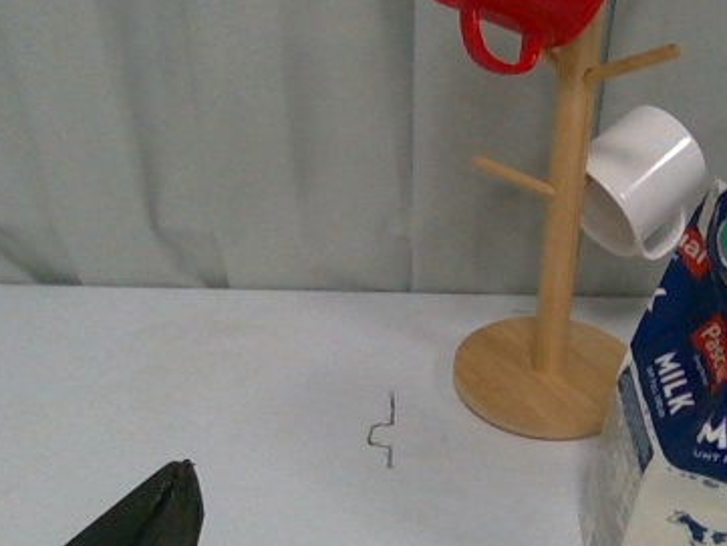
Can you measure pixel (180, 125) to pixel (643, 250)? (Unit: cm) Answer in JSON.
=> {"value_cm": 32.3}
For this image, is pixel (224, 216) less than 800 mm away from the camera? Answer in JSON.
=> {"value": true}
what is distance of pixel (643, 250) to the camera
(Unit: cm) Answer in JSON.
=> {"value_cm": 49.5}
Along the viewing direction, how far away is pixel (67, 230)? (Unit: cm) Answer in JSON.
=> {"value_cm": 62.2}
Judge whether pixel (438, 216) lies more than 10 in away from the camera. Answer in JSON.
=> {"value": true}
